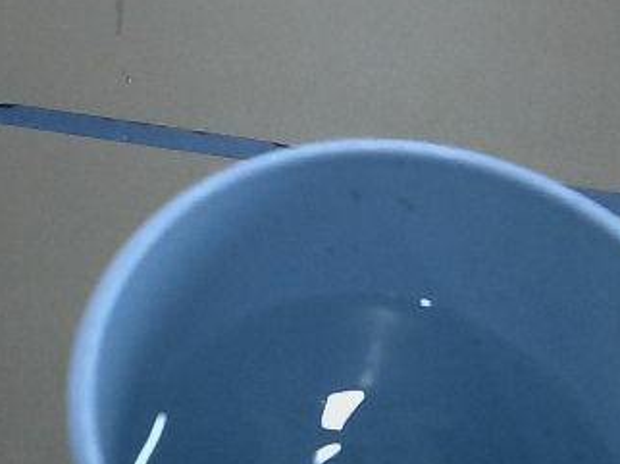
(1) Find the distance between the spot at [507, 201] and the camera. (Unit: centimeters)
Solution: About 12.8 cm.
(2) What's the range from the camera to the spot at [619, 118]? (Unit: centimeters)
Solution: Its depth is about 31.2 cm.
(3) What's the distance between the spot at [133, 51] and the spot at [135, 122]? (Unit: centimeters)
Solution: approx 4.0 cm
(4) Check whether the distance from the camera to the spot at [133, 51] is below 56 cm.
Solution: yes
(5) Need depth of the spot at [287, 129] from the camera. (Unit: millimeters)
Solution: Looks like 292 mm.
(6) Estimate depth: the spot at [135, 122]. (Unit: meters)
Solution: I'd say 0.287 m.
